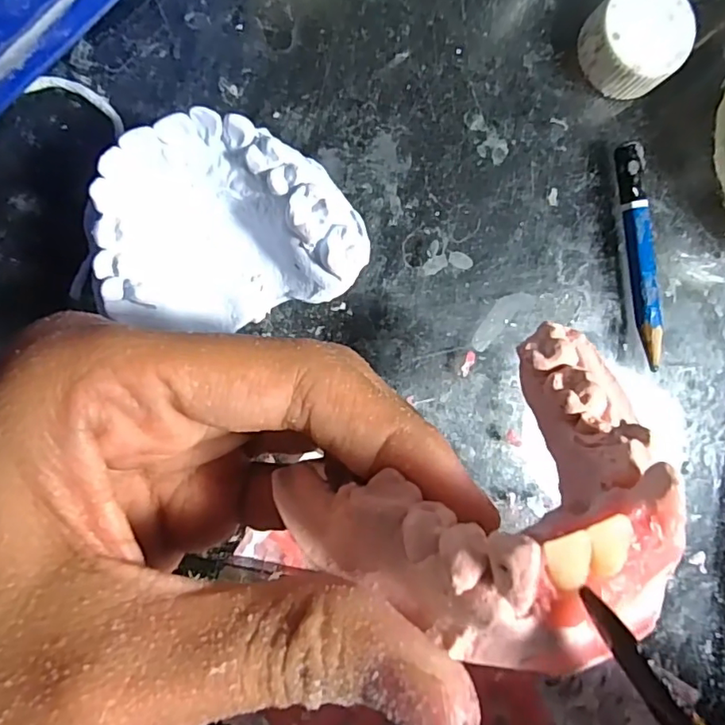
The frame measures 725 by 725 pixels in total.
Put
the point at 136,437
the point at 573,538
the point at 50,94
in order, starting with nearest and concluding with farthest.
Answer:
the point at 573,538 → the point at 136,437 → the point at 50,94

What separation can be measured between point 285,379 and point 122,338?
0.03 metres

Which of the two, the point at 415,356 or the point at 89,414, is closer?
the point at 89,414

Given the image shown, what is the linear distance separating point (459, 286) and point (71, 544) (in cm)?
11.7

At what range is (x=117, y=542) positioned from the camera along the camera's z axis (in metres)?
0.09

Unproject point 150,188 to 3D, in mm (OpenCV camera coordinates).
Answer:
(-50, -42, 133)

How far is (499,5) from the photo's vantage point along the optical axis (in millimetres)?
165

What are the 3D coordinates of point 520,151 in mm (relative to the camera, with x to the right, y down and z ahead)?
(48, -64, 167)

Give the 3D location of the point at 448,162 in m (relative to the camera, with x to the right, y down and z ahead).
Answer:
(0.025, -0.059, 0.164)

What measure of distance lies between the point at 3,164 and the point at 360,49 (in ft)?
0.34

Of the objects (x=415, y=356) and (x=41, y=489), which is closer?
(x=41, y=489)

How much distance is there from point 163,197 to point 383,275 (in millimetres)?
62

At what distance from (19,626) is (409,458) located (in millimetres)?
62

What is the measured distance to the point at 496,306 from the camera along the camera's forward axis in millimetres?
165

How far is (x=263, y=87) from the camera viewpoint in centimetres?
15.7

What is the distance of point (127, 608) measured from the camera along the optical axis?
0.282 feet

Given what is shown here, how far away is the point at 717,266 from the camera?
17.4 cm

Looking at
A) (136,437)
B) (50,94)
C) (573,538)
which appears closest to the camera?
(573,538)

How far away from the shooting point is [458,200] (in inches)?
6.45

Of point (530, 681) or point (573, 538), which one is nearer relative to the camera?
point (573, 538)

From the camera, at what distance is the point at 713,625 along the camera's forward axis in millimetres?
175

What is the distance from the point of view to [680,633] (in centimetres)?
17.4

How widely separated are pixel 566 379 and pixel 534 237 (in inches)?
2.76
